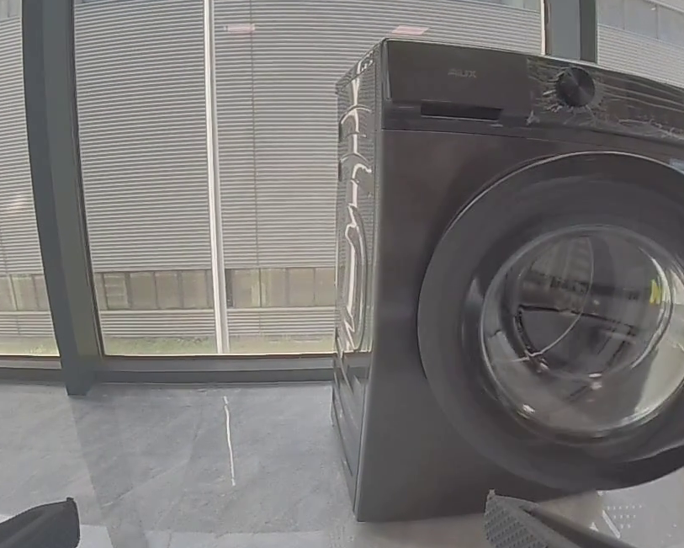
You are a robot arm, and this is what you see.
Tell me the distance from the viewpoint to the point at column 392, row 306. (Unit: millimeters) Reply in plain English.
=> The distance between the lens and the point at column 392, row 306 is 642 millimetres.
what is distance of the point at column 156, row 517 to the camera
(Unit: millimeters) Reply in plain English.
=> The image puts the point at column 156, row 517 at a depth of 743 millimetres.
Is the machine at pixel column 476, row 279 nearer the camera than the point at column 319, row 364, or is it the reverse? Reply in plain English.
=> Out of the machine at pixel column 476, row 279 and the point at column 319, row 364, closest to the camera is the machine at pixel column 476, row 279.
